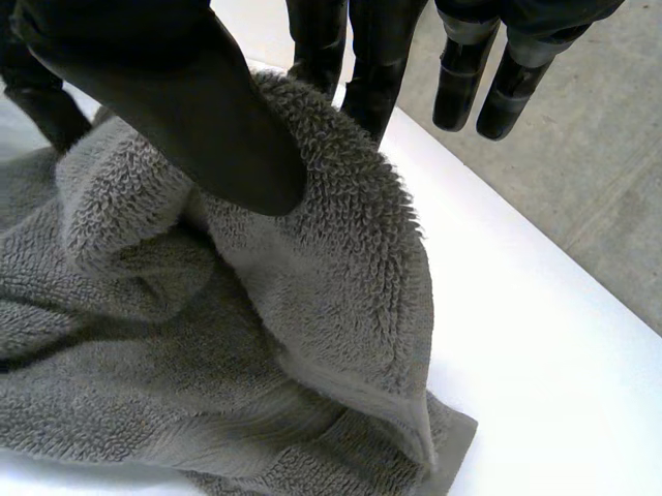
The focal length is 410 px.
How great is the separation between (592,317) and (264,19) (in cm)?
77.3

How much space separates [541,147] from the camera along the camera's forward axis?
0.663 metres

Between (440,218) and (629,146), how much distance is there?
0.287 m

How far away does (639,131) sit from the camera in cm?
54.9

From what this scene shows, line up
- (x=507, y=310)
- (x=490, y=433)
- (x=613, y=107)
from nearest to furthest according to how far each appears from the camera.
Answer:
(x=490, y=433) → (x=507, y=310) → (x=613, y=107)

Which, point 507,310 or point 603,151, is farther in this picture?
point 603,151

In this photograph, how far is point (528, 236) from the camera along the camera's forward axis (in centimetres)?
62.2

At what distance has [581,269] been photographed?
60.1 cm

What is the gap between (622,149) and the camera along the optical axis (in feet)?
1.855

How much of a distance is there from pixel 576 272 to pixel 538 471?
37.6cm

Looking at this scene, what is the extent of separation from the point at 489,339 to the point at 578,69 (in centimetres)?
48.3

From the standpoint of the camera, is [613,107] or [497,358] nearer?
[497,358]

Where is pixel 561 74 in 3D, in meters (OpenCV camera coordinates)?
(0.369, -0.268, 0.637)

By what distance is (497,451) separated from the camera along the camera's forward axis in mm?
296

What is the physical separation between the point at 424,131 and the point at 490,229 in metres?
0.352

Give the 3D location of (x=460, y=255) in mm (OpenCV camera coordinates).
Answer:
(159, 13, 485)

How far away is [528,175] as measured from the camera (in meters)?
0.681

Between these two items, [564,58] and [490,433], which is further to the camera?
[564,58]

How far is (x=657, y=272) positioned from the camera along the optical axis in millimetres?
532

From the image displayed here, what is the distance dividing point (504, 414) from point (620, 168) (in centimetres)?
43.9

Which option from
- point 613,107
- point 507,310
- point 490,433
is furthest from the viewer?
point 613,107

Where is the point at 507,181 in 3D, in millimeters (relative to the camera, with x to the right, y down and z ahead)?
(316, -111, 714)

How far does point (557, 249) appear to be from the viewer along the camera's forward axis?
2.038 ft
